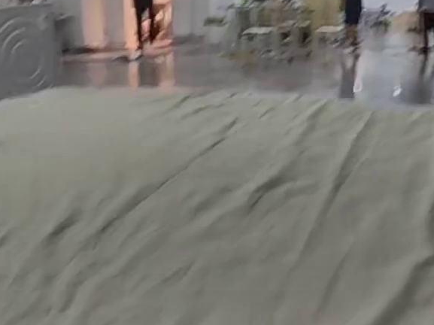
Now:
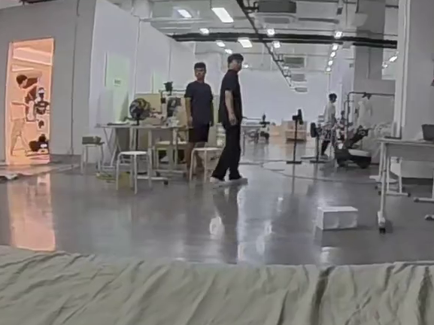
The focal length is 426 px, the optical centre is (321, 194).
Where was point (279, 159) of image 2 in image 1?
[400, 46]
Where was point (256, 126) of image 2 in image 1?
[376, 14]
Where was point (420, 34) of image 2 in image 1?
out of view
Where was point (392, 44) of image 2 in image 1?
out of view
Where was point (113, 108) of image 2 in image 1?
out of view
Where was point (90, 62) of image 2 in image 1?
out of view
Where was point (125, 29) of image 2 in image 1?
out of view
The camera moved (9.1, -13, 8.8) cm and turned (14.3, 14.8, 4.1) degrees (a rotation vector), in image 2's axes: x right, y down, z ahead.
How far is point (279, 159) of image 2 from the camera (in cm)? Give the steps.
In image 1: (400, 46)
Lens distortion: too large to triangulate
Estimated depth ≈ 723.2 cm
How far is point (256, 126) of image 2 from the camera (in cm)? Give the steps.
In image 1: (376, 14)
Lens distortion: too large to triangulate
Estimated depth ≈ 730.9 cm
